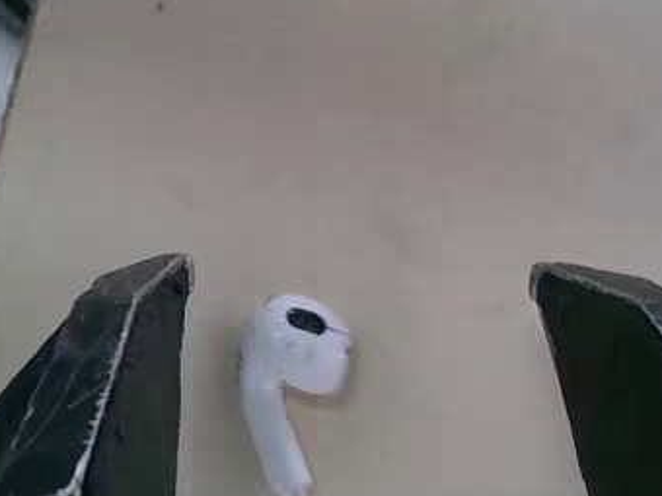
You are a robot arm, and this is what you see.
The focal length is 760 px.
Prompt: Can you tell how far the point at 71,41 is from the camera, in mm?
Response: That's 133mm.

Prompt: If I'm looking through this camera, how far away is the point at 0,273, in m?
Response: The point at 0,273 sits about 0.124m away.

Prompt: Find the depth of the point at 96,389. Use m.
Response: About 0.068m.

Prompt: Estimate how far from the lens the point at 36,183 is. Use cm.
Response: I'd estimate 12.8cm.

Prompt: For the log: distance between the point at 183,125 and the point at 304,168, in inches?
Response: Straight line: 0.9in.

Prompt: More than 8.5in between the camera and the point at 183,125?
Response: Nope

